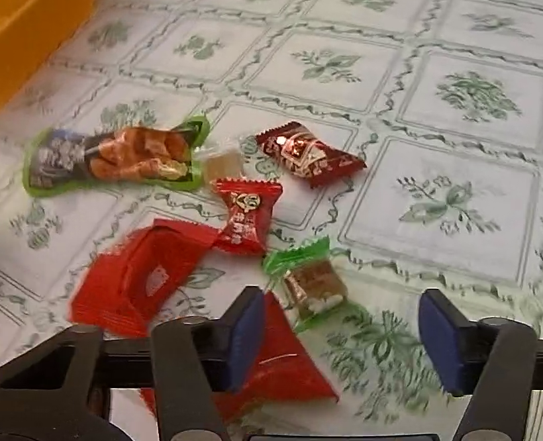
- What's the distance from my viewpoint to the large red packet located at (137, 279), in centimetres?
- 20.0 centimetres.
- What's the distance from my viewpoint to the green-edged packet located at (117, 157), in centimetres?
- 25.3 centimetres.
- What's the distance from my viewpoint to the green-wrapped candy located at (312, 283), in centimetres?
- 19.5 centimetres.
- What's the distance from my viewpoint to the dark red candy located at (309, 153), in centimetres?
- 24.0 centimetres.
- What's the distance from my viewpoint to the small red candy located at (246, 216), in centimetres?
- 21.7 centimetres.
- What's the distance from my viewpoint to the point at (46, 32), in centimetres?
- 36.6 centimetres.
